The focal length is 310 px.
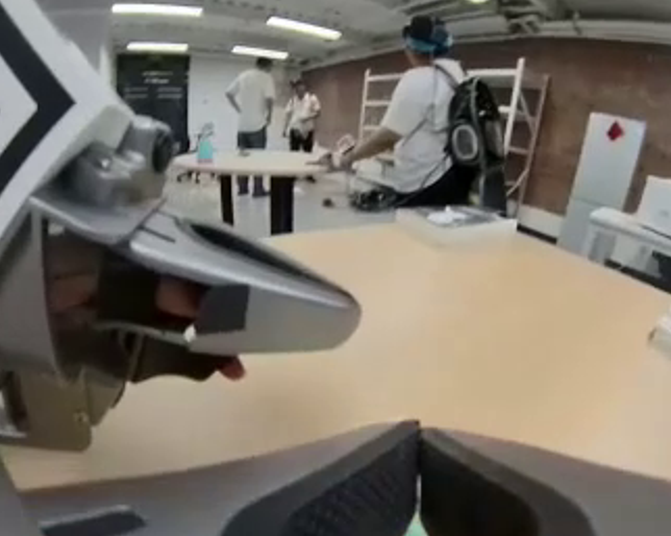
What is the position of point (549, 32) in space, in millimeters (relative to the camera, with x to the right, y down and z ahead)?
(2249, -2736, 2521)

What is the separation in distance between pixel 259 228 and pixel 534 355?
3.056 meters

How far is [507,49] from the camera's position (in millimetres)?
3196

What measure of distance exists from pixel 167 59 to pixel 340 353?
7788mm

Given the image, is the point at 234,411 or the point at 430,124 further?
the point at 430,124

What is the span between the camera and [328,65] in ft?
18.991

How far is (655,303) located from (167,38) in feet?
25.069

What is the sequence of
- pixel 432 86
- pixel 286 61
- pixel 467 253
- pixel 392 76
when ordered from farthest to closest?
pixel 286 61 → pixel 392 76 → pixel 432 86 → pixel 467 253

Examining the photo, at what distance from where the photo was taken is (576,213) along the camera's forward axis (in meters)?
2.417

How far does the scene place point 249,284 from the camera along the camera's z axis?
0.127 m

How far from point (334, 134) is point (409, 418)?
642.3 centimetres

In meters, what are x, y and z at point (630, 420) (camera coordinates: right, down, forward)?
(0.277, 0.155, 0.203)

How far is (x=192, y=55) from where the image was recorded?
226.41 inches

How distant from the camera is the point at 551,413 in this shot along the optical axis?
231 mm

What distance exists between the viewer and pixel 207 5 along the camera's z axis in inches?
164.64

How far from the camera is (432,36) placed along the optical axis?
119.2 centimetres

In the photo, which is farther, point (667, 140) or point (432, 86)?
point (667, 140)

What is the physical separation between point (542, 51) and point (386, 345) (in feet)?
14.237

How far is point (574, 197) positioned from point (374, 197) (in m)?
2.341

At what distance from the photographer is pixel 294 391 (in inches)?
10.95

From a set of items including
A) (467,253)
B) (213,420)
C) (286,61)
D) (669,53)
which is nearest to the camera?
(213,420)

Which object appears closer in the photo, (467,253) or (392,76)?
(467,253)

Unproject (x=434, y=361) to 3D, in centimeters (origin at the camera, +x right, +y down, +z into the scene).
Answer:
(10.0, 9.9, 31.0)
